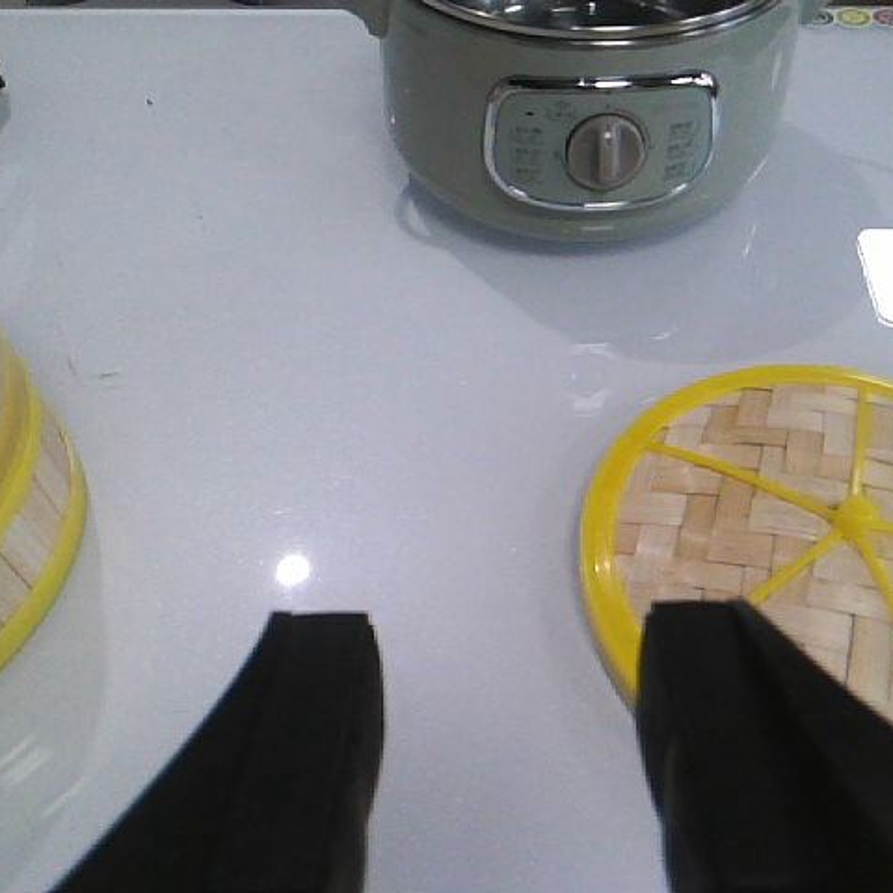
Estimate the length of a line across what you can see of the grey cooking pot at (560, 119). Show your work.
Actual span ≈ 22.5 cm
Edges: (389, 120), (778, 120)
Apparent span = 778 − 389 = 389 px
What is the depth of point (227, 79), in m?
0.680
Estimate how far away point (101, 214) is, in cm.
58.4
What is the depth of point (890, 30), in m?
0.708
